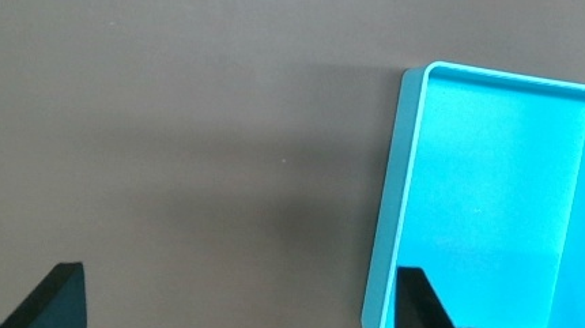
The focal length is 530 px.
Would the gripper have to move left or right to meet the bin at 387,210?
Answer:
right
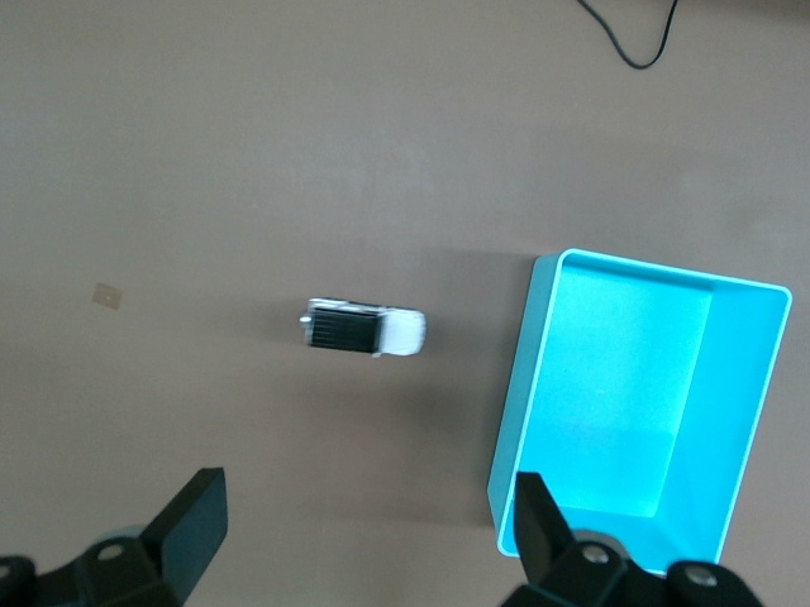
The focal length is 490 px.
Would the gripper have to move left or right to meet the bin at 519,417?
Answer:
right
